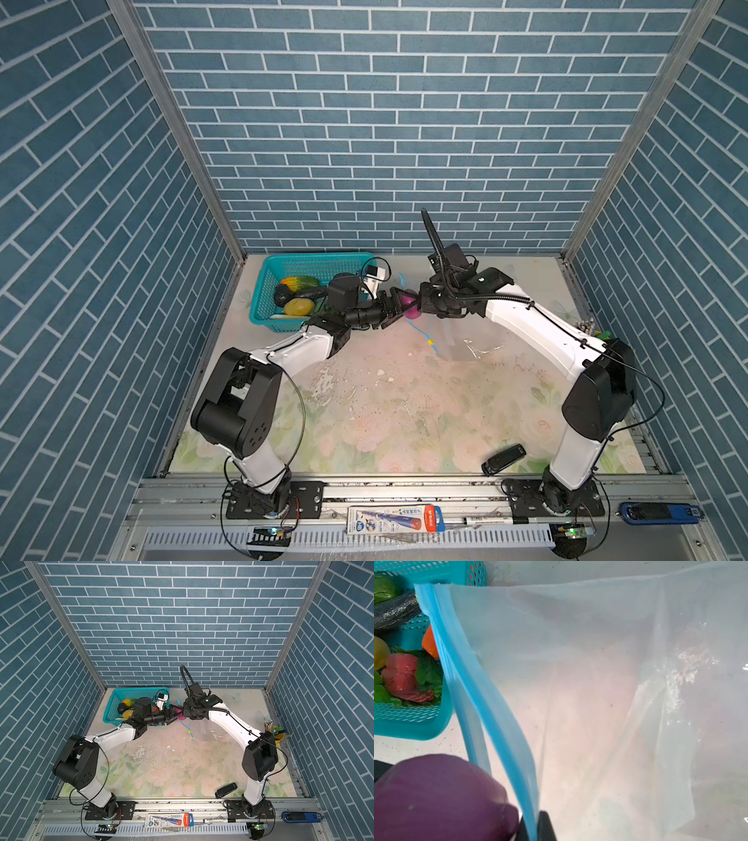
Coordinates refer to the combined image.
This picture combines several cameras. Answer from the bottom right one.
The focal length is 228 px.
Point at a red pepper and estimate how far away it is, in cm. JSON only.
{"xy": [406, 678], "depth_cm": 28.8}
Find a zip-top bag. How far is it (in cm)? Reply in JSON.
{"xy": [658, 692], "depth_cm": 25.2}
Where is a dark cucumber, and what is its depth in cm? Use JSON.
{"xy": [389, 613], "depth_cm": 34.3}
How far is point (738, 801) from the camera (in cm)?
22.1
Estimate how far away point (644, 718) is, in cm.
25.5
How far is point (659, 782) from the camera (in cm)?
24.5
